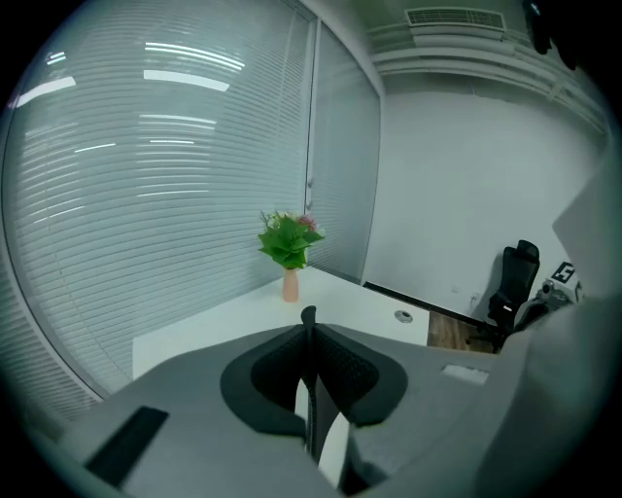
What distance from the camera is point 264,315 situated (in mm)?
435

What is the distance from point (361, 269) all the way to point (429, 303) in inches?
40.45

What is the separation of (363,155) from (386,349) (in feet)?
4.589

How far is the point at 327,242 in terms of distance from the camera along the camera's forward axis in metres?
0.939

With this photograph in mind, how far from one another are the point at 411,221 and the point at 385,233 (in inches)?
13.33

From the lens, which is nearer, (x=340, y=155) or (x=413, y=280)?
(x=340, y=155)

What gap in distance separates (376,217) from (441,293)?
1246 millimetres

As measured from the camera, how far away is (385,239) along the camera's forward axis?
5.510 ft

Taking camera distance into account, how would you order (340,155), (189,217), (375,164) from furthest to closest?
(375,164), (340,155), (189,217)

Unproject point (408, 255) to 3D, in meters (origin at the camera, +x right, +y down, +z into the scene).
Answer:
(1.147, 0.073, 1.564)

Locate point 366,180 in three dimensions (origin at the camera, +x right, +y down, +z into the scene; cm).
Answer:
(50.3, -63.5, 123.5)

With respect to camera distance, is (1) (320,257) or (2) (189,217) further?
(1) (320,257)

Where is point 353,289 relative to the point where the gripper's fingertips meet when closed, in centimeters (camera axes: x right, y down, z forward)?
(16.8, 12.0, 49.6)

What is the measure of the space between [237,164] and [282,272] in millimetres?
492

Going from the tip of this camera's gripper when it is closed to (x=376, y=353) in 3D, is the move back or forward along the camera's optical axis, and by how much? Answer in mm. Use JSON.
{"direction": "back", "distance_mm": 52}

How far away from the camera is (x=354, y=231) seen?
1.256 metres

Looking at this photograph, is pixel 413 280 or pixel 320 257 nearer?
pixel 320 257

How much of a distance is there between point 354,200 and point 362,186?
0.193 metres

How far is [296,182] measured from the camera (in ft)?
2.098

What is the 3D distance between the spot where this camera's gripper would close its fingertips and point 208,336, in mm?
414

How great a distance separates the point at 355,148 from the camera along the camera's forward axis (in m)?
0.953

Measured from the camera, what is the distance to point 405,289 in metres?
1.674

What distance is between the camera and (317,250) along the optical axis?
0.876 metres

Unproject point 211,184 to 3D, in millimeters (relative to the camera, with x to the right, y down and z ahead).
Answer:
(-309, -199, 376)

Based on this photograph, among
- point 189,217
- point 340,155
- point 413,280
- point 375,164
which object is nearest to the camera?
point 189,217

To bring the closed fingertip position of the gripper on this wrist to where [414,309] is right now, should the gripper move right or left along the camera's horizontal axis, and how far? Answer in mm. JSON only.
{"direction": "right", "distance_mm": 381}

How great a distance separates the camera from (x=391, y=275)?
1.750m
